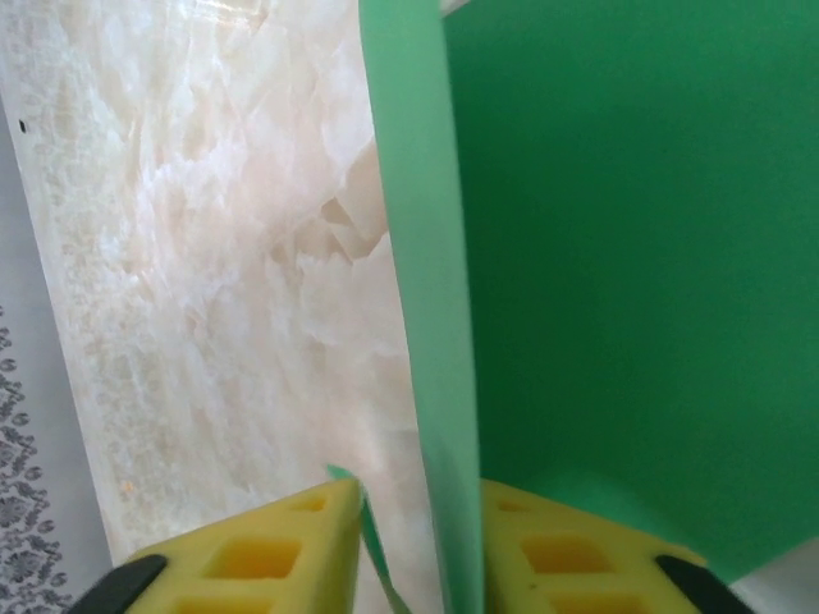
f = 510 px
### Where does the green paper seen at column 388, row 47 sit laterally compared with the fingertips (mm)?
Left: 5mm

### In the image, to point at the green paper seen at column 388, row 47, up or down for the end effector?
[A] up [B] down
A

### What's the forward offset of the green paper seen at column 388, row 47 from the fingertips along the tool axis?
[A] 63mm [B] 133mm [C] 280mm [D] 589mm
A

